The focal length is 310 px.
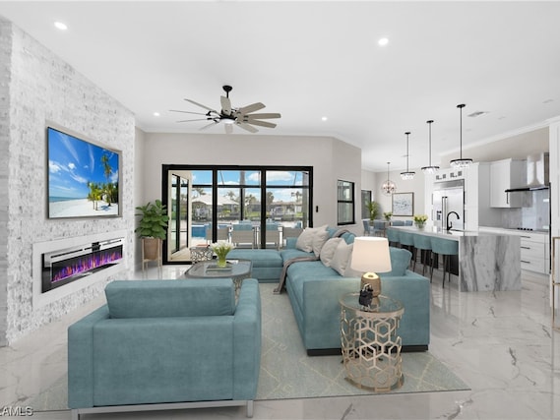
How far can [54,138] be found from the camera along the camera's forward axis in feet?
12.0

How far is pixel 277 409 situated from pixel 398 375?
0.93 meters

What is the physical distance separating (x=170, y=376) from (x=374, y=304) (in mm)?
1501

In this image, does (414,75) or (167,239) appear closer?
(414,75)

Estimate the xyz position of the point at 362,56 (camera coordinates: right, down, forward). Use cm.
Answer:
(96, -178, 359)

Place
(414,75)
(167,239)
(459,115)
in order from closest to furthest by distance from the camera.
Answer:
(414,75), (459,115), (167,239)

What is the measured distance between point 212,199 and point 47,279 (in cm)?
399

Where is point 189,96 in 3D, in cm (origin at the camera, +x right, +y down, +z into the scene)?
(-144, -181, 497)

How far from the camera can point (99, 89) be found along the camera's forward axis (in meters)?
4.67

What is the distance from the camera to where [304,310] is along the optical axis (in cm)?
271

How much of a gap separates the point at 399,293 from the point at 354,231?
5770 millimetres

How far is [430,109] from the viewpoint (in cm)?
542

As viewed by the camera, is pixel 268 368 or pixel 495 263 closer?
pixel 268 368

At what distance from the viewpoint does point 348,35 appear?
10.4 ft

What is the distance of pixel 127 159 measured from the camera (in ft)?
18.2

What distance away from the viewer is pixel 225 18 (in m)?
2.89

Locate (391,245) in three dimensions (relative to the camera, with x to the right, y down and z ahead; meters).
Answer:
(2.52, 0.80, 7.00)

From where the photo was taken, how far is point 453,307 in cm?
400

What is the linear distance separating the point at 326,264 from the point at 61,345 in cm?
295

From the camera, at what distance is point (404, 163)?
38.2 ft

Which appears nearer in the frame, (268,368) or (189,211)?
(268,368)

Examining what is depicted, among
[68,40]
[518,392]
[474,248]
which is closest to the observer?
[518,392]

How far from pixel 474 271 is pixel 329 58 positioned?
12.5 ft
